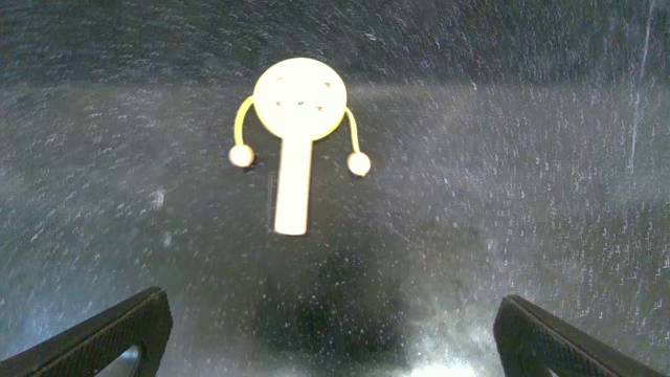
How far must I translate sideways so my jaws align with the cat rattle @ <298, 98>? Roughly is fine.
Answer:
left by 21mm
Estimate how far from the lens the cat rattle @ <298, 98> is. Roughly is fine.
Answer:
190mm
